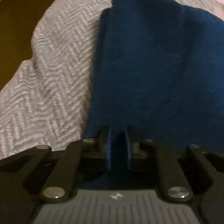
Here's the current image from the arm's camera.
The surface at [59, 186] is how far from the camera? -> 6.9 centimeters
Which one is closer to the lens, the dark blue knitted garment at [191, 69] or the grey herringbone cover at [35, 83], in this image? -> the dark blue knitted garment
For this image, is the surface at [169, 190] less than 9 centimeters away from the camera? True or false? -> true
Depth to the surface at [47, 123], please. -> 18.2 centimeters
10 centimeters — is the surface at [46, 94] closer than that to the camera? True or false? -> false
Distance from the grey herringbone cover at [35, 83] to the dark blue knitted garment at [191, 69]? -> 15.5 centimeters
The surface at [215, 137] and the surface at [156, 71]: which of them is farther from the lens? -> the surface at [156, 71]
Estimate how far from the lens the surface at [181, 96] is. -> 17.0 centimeters
